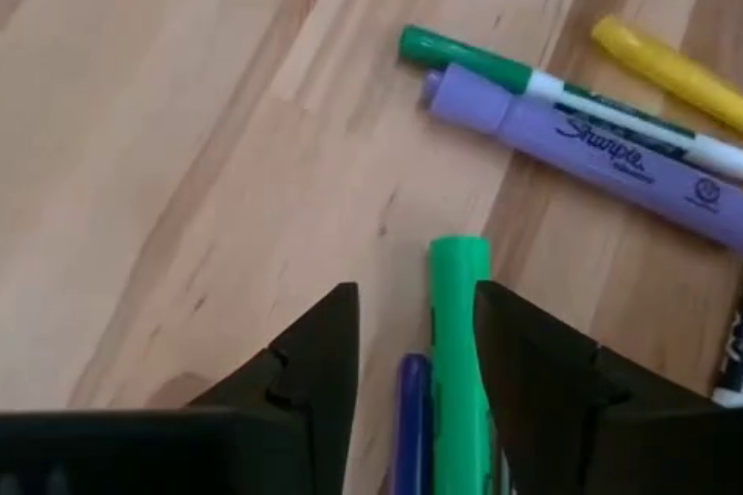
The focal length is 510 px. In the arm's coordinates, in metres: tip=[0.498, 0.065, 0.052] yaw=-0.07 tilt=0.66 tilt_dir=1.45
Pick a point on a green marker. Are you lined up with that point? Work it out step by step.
Green marker: at (458, 355)
Going straight down, the gripper lands at: (402, 323)
Error right in the picture ≈ 0.014 m
Error up in the picture ≈ -0.010 m
Picture right, in the arm's axes = (cos(yaw), sin(yaw)) = (cos(-0.07), sin(-0.07)) = (0.998, -0.070)
Picture up, in the arm's axes = (-sin(yaw), cos(yaw)) = (0.070, 0.998)
Move = error right * picture right + error up * picture up = 0.014 * (0.998, -0.070) + (-0.010) * (0.070, 0.998) = (0.013, -0.011) m
Target = tip + move = (0.498, 0.065) + (0.013, -0.011) = (0.511, 0.054) m
Length of the move = sqrt(0.013^2 + (-0.011)^2) = 0.017 m
Lined up (within 0.02 m)? 0.017 < 0.02, so yes
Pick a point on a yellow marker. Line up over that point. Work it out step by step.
Yellow marker: at (700, 86)
Going straight down, the gripper lands at: (402, 323)
Error right in the picture ≈ 0.102 m
Error up in the picture ≈ 0.078 m
Picture right, in the arm's axes = (cos(yaw), sin(yaw)) = (cos(-0.07), sin(-0.07)) = (0.998, -0.070)
Picture up, in the arm's axes = (-sin(yaw), cos(yaw)) = (0.070, 0.998)
Move = error right * picture right + error up * picture up = 0.102 * (0.998, -0.070) + 0.078 * (0.070, 0.998) = (0.107, 0.071) m
Target = tip + move = (0.498, 0.065) + (0.107, 0.071) = (0.605, 0.136) m
Length of the move = sqrt(0.107^2 + 0.071^2) = 0.128 m
Lined up to begin with (within 0.02 m)? 0.128 >= 0.02, so no
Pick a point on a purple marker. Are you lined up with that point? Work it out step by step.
Purple marker: at (598, 156)
Going straight down, the gripper lands at: (402, 323)
Error right in the picture ≈ 0.062 m
Error up in the picture ≈ 0.050 m
Picture right, in the arm's axes = (cos(yaw), sin(yaw)) = (cos(-0.07), sin(-0.07)) = (0.998, -0.070)
Picture up, in the arm's axes = (-sin(yaw), cos(yaw)) = (0.070, 0.998)
Move = error right * picture right + error up * picture up = 0.062 * (0.998, -0.070) + 0.050 * (0.070, 0.998) = (0.065, 0.046) m
Target = tip + move = (0.498, 0.065) + (0.065, 0.046) = (0.563, 0.111) m
Length of the move = sqrt(0.065^2 + 0.046^2) = 0.080 m
Lined up (within 0.02 m)? 0.080 >= 0.02, so no
